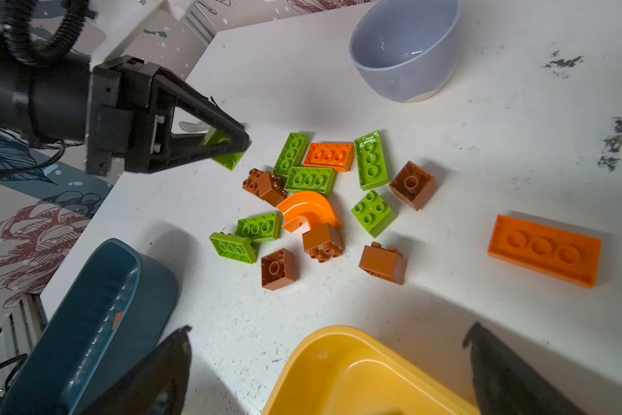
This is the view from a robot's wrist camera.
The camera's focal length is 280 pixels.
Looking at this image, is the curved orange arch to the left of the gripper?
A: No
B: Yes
B

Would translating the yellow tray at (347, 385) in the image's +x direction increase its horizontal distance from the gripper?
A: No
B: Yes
B

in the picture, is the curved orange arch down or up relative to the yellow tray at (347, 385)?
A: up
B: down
A

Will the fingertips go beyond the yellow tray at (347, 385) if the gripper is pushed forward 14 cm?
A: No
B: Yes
B

